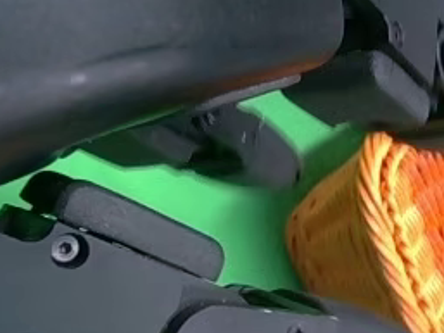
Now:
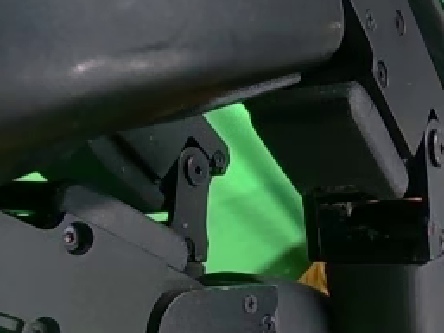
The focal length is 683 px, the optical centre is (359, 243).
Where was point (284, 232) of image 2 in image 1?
hidden
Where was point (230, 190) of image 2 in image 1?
hidden
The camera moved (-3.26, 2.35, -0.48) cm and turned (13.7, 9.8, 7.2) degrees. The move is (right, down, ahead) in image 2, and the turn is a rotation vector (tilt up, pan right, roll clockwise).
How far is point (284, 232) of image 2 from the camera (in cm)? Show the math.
In image 1: hidden, so can't triangulate
Depth ≈ 43.7 cm
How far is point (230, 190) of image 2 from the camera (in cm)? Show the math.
In image 1: hidden, so can't triangulate
Depth ≈ 39.8 cm
